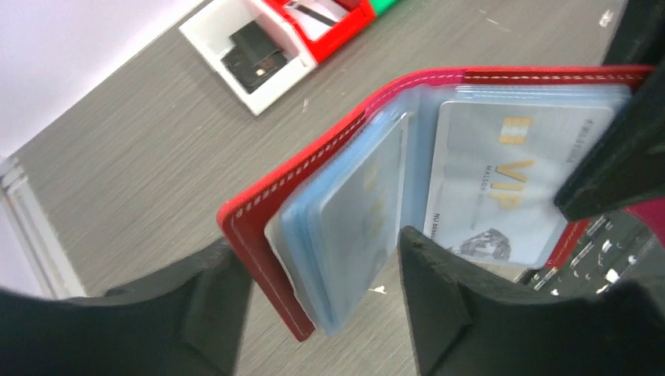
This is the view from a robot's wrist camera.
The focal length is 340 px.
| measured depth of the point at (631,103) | 4 in. |
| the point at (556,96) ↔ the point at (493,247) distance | 3 in. |
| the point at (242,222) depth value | 4 in. |
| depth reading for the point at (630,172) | 4 in. |
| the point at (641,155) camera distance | 4 in. |
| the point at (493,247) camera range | 6 in. |
